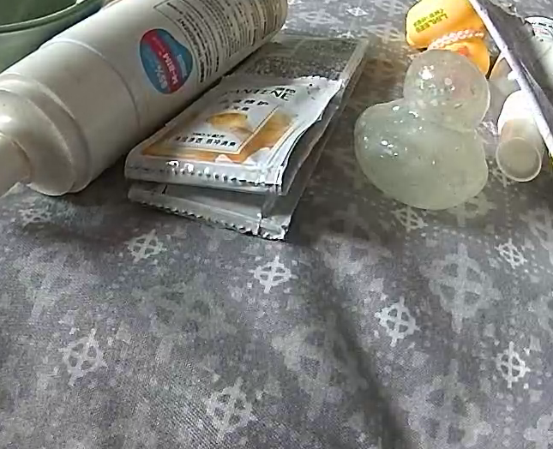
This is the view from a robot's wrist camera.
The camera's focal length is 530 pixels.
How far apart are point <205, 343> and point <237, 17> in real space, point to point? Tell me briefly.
Straight-line distance, point <205, 343> to point <237, 17>: 12.6 cm.
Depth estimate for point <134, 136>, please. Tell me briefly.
From the viewpoint of this photo, point <134, 136> is 15.0 cm away.
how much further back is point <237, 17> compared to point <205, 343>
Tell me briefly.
Along the optical axis, point <237, 17> is offset behind point <205, 343> by 6.6 cm.
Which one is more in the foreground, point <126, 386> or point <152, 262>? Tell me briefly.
Between point <126, 386> and point <152, 262>, the one closer to the camera is point <126, 386>.
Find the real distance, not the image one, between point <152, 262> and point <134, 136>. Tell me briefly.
From point <152, 262> to point <134, 136> it is 3.9 cm.
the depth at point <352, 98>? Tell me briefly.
Point <352, 98> sits 21.5 cm from the camera.
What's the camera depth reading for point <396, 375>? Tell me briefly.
The distance between the lens and point <396, 375> is 12.5 cm.
